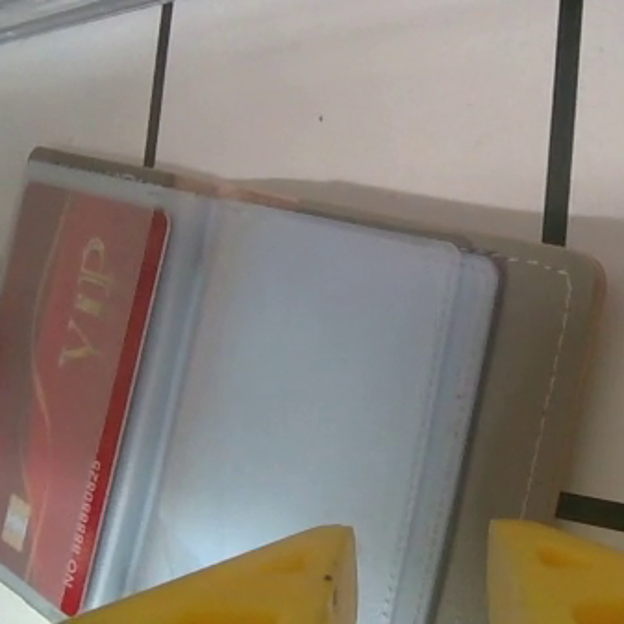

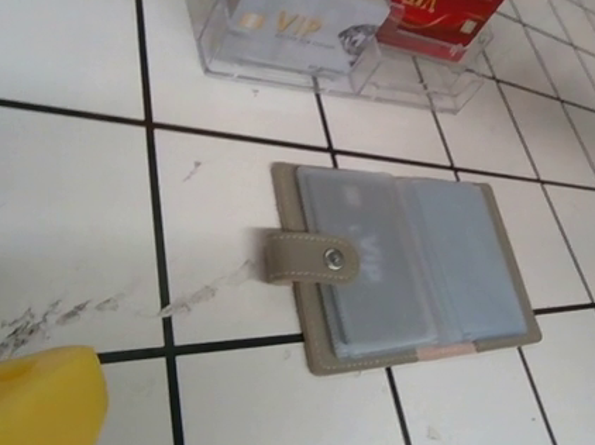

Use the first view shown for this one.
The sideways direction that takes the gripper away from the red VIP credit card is right.
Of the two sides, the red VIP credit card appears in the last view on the right.
